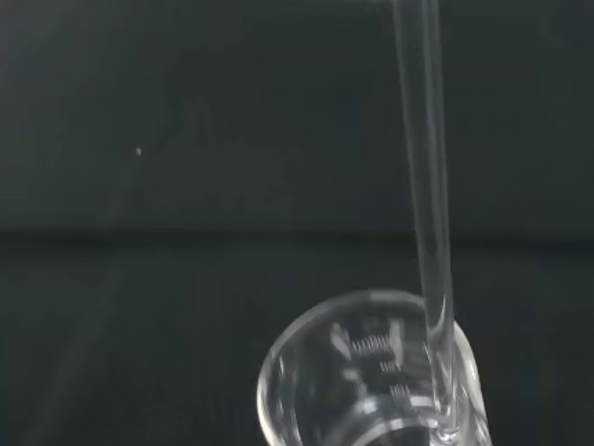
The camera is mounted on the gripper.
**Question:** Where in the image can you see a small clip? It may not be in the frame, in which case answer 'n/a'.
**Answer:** n/a

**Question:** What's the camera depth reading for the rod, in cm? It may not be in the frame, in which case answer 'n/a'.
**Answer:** 41.2 cm

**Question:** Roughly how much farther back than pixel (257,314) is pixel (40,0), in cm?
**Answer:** 27.5 cm

